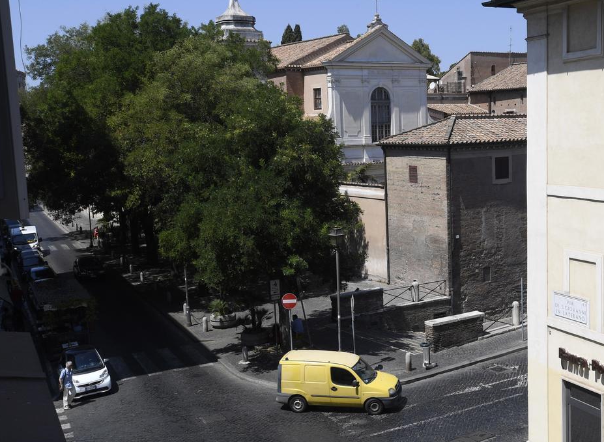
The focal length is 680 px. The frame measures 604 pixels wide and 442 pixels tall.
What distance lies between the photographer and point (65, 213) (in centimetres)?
3444

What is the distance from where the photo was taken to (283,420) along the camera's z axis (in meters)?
16.9

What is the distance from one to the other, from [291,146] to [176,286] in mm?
14367

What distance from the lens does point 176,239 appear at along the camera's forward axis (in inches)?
831

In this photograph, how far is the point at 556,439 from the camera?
12582 mm

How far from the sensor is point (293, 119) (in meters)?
21.0

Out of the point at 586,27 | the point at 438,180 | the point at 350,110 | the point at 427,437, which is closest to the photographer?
the point at 586,27

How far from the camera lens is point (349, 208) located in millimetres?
21759

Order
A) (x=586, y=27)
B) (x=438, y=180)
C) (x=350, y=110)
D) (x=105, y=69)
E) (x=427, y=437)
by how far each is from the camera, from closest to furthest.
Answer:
(x=586, y=27) < (x=427, y=437) < (x=438, y=180) < (x=105, y=69) < (x=350, y=110)

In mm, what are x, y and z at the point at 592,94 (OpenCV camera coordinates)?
(4870, -2119, 11443)

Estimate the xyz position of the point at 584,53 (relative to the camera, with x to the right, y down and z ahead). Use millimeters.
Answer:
(4748, -2823, 11467)

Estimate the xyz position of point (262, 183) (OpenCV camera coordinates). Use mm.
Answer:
(-1152, -1077, 19730)

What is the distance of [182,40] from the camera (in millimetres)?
33451

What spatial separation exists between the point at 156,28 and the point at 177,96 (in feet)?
37.8

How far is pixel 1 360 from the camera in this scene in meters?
4.97

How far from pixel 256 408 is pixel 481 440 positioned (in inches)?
225

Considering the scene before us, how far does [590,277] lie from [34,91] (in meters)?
50.2

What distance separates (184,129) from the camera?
25.3 m

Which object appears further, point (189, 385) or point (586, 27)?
point (189, 385)

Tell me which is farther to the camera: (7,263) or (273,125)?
(7,263)

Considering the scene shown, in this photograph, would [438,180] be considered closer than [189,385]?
No

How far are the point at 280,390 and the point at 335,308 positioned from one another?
7.80 meters

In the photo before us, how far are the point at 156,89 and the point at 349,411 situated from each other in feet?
51.7
